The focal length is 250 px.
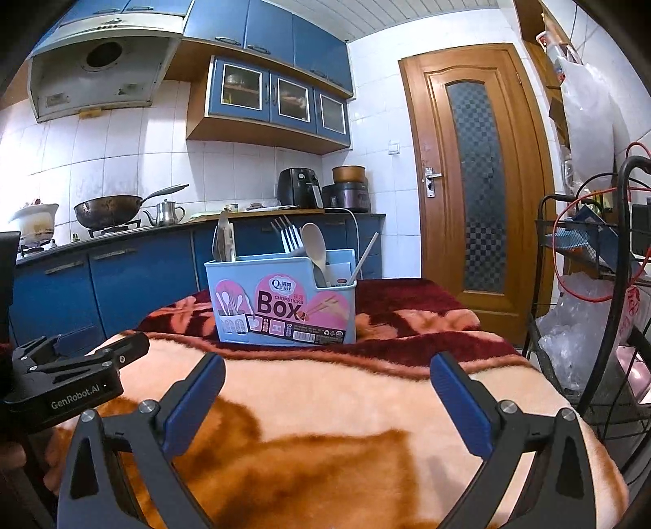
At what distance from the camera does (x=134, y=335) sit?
144mm

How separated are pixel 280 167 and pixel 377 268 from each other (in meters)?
0.970

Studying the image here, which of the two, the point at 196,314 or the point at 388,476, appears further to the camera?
the point at 196,314

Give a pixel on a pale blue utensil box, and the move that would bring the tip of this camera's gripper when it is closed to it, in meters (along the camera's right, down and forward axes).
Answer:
(280, 301), offset (-0.054, -0.014, 0.156)

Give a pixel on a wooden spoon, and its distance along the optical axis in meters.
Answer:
[315,244], 0.320 meters

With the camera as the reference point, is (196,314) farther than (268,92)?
No

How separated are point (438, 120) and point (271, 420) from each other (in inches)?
62.96

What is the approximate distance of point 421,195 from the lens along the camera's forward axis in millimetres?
1358

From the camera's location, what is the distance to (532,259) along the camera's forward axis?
102.2 centimetres

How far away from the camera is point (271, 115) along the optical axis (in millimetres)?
1111

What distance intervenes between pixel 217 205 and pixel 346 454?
4.686 ft

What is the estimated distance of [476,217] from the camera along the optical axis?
118.4 cm

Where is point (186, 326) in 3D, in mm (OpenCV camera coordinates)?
(-235, 74, 370)

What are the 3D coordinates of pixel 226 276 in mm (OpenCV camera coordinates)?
(-123, -7, 289)

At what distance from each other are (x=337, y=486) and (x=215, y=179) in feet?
4.897

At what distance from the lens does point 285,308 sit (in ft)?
0.939

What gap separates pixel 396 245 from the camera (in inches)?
63.92

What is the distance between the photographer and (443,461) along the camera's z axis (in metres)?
0.111

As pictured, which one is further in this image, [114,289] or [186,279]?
[186,279]
